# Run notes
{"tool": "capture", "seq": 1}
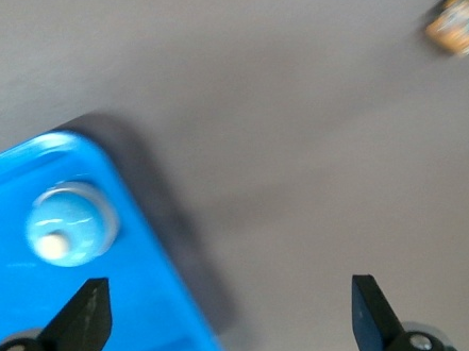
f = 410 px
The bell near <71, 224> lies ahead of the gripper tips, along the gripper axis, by 128 millimeters.
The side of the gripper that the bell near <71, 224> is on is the left.
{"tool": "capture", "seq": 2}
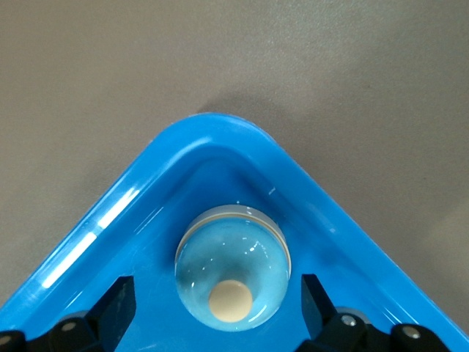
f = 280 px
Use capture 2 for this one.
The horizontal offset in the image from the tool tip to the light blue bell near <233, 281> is 9 millimeters right.
